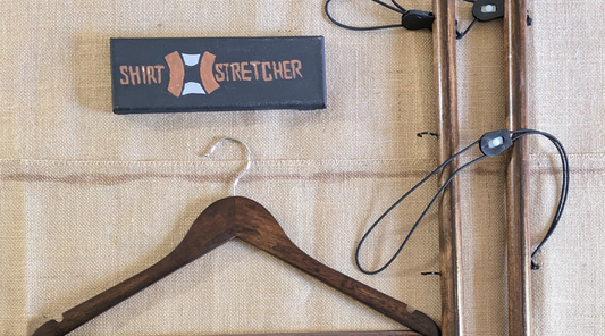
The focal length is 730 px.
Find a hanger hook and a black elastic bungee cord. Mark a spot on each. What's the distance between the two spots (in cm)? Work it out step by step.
Hanger hook: pixel (248, 159), depth ~ 82.3 cm
Black elastic bungee cord: pixel (487, 150), depth ~ 76.2 cm
Gap in the image plane ~ 25.3 cm
Depth gap = 82.3 - 76.2 = 6.1 cm
Total distance = sqrt(gap in the image plane**2 + depth gap**2) = sqrt(25.3**2 + 6.1**2) = 26.0 cm
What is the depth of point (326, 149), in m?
0.829
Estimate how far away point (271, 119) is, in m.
0.829
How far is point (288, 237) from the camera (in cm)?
80.8
